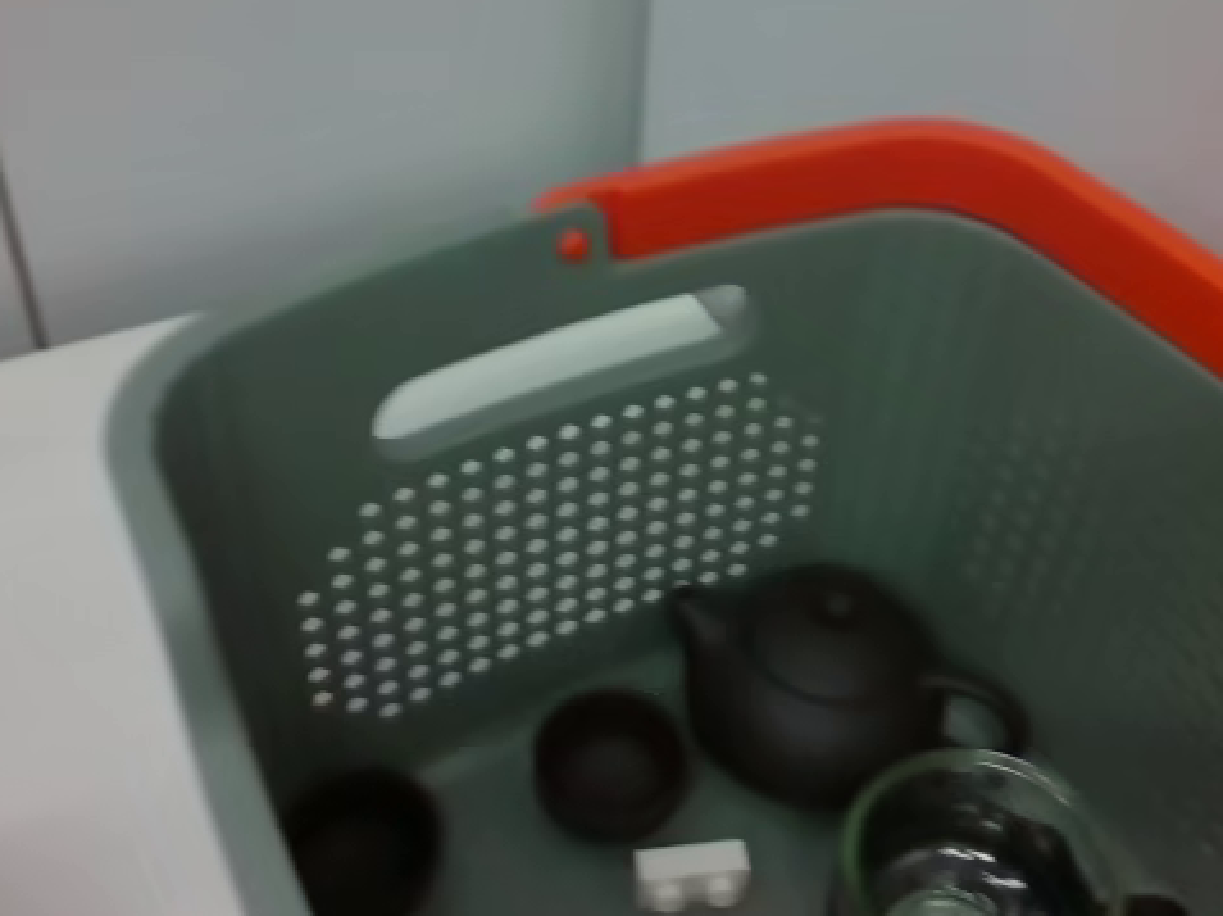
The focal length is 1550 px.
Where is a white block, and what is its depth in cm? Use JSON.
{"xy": [690, 871], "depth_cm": 44.6}
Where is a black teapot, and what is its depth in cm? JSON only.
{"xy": [824, 686], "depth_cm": 46.0}
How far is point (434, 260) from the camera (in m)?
0.368
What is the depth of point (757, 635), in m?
0.472
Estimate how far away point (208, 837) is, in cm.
46.3
